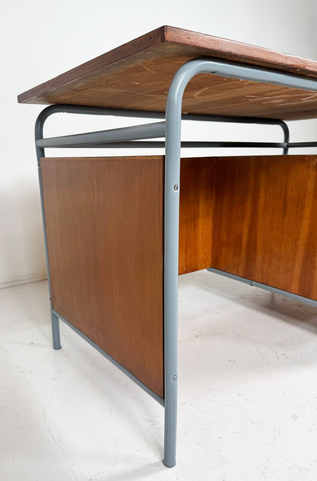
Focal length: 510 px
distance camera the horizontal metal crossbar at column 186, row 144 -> 164.3 cm
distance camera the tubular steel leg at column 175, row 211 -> 85.9 cm
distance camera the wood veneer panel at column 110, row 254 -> 105.3 cm
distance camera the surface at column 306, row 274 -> 136.3 cm
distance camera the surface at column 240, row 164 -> 150.6 cm
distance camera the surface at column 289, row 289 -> 142.4 cm
